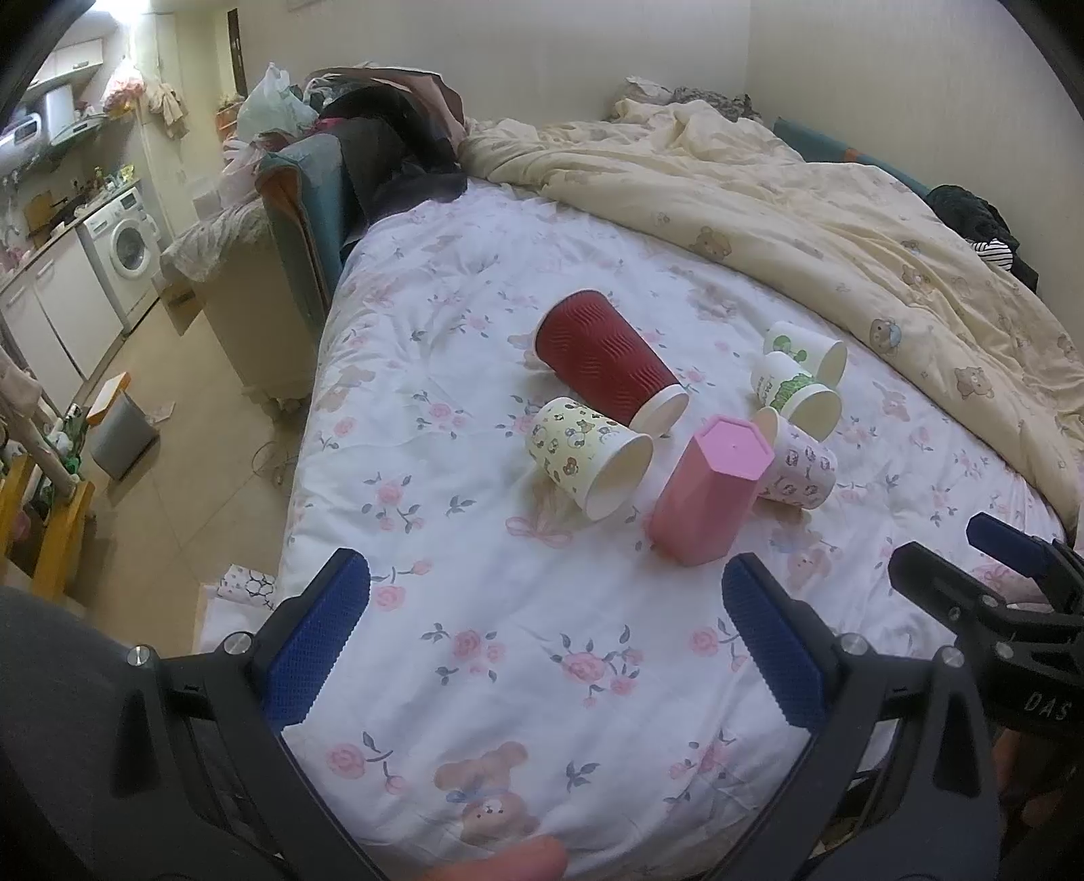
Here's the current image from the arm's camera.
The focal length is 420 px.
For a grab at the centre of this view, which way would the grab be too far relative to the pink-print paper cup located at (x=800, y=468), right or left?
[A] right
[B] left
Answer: B
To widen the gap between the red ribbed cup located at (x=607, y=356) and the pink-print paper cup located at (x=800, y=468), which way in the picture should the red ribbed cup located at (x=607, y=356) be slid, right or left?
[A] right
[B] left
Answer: B
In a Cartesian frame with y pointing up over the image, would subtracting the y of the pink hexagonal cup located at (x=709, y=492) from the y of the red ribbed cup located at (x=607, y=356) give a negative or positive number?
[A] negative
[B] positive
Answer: B
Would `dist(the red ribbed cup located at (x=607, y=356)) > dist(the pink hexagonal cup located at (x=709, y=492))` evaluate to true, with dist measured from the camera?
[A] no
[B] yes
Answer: B
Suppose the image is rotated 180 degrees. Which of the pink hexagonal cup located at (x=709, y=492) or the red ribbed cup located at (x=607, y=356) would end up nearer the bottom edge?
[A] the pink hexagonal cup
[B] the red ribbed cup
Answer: B
